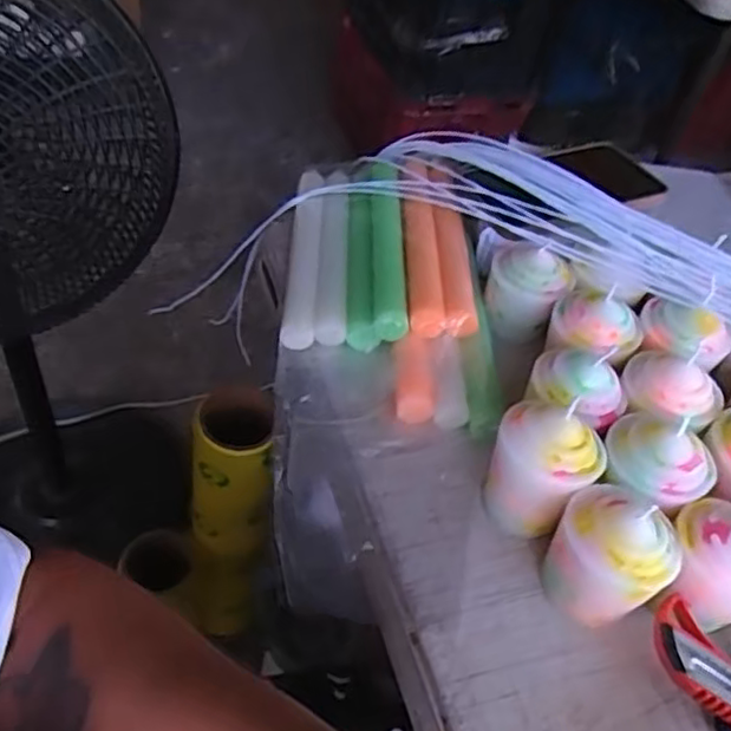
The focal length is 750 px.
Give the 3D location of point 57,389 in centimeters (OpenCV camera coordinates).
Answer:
(-57.8, 4.3, 136.0)

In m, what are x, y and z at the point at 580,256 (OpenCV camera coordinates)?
(0.148, -0.077, 0.529)

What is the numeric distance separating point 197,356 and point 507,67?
94.3cm

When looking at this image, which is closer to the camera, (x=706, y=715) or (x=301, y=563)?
(x=706, y=715)

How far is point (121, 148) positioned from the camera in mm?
718

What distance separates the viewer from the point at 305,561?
0.46m

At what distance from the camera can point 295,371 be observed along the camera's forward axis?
0.51m

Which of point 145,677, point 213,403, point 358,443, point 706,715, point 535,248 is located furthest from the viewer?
point 213,403

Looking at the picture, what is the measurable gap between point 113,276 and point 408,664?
566 millimetres

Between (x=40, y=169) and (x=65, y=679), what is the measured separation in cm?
53.2

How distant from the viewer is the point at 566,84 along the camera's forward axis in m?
1.75

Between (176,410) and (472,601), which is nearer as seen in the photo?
(472,601)

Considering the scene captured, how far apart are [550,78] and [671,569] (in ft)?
5.11

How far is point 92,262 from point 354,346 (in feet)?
1.31

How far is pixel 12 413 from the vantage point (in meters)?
1.32

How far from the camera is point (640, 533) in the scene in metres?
0.37

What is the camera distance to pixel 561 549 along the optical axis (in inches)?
15.40

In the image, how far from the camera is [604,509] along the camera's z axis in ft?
1.27

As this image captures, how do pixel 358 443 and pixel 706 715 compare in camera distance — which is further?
pixel 358 443

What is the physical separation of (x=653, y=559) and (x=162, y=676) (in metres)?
0.23

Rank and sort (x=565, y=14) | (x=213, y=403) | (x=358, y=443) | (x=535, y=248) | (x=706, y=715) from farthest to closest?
1. (x=565, y=14)
2. (x=213, y=403)
3. (x=535, y=248)
4. (x=358, y=443)
5. (x=706, y=715)

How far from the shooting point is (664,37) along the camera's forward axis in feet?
5.25

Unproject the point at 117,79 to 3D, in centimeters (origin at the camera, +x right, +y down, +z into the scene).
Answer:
(-22.2, -25.5, 64.1)
